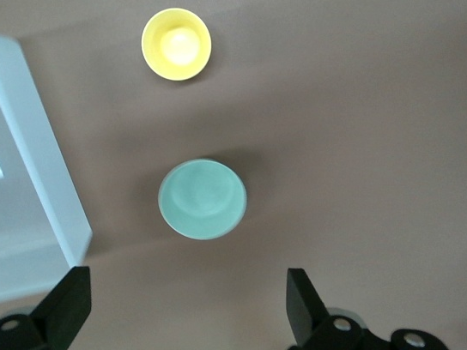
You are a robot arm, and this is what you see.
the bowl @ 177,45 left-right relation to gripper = left
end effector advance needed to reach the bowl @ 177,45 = 0.281 metres
